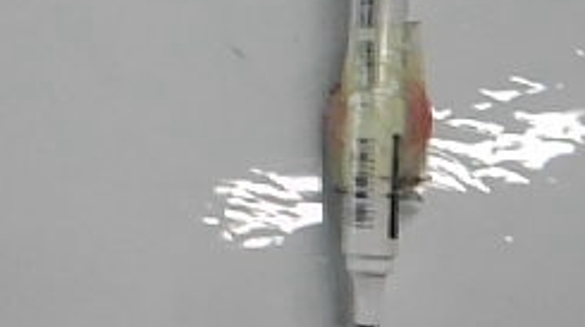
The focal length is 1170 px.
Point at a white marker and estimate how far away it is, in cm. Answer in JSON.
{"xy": [383, 113], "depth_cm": 30.8}
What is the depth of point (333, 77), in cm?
33.1
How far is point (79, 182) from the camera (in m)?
0.320
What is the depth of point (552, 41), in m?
0.340
